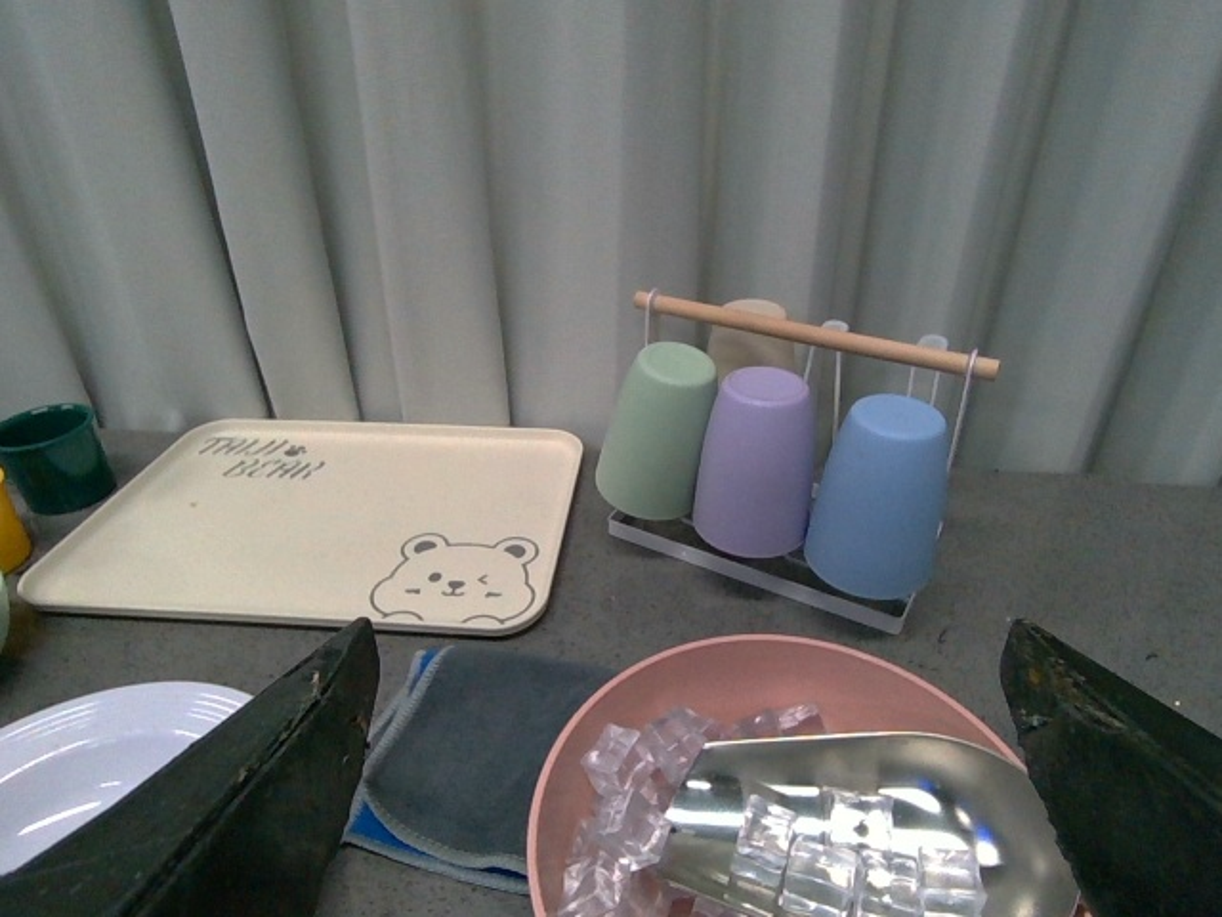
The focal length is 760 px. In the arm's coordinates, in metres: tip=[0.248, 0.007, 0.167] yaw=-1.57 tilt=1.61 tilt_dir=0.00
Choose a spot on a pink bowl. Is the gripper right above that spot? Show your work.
Pink bowl: pixel (631, 709)
Going straight down, the gripper lands: below the image
Error right in the image ≈ -0.005 m
Error up in the image ≈ 0.174 m
Image right, in the arm's axes = (cos(yaw), sin(yaw)) = (cos(-1.57), sin(-1.57)) = (0.001, -1.000)
Image up, in the arm's axes = (-sin(yaw), cos(yaw)) = (1.000, 0.001)
Move = error right × image right + error up × image up = -0.005 × (0.001, -1.000) + 0.174 × (1.000, 0.001) = (0.174, 0.005) m
Target = tip + move = (0.248, 0.007) + (0.174, 0.005) = (0.422, 0.012) m
Length of the move = √(0.174² + 0.005²) = 0.174 m
Lined up (within 0.02 m)? 0.174 ≥ 0.02, so no
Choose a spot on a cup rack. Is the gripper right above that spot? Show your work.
Cup rack: pixel (860, 344)
Going straight down, the gripper lands: below the image
Error right in the image ≈ 0.151 m
Error up in the image ≈ 0.401 m
Image right, in the arm's axes = (cos(yaw), sin(yaw)) = (cos(-1.57), sin(-1.57)) = (0.001, -1.000)
Image up, in the arm's axes = (-sin(yaw), cos(yaw)) = (1.000, 0.001)
Move = error right × image right + error up × image up = 0.151 × (0.001, -1.000) + 0.401 × (1.000, 0.001) = (0.401, -0.151) m
Target = tip + move = (0.248, 0.007) + (0.401, -0.151) = (0.649, -0.144) m
Length of the move = √(0.401² + (-0.151)²) = 0.428 m
Lined up (within 0.02 m)? 0.428 ≥ 0.02, so no
